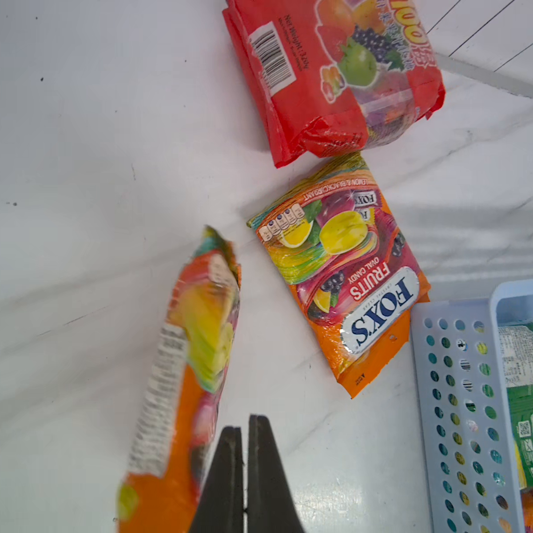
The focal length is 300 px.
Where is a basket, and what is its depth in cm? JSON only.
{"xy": [470, 454], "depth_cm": 23.8}
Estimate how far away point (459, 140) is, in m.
0.336
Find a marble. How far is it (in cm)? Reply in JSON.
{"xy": [103, 149], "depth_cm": 23.0}
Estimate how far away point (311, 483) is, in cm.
25.2
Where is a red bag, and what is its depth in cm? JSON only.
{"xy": [343, 74], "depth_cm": 22.7}
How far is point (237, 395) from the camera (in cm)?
24.0
